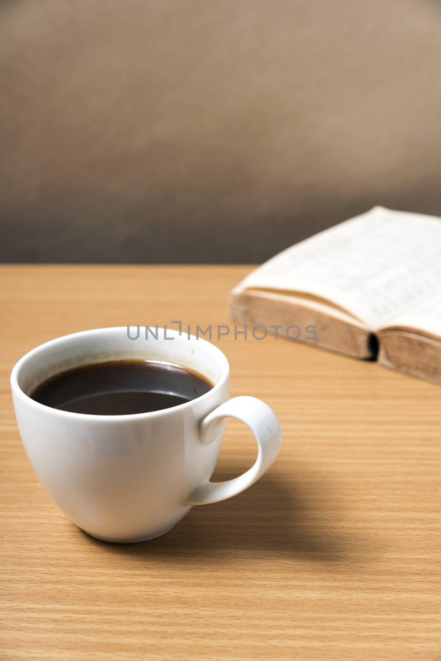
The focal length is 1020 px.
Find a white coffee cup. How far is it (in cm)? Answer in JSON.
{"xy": [135, 445], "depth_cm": 39.9}
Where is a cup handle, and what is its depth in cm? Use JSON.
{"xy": [261, 434], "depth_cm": 39.9}
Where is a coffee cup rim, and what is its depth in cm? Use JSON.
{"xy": [123, 417], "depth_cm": 39.4}
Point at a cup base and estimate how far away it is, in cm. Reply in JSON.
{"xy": [131, 540], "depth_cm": 43.9}
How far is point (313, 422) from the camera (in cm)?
54.9
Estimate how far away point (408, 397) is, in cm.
58.2
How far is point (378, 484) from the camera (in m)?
0.49
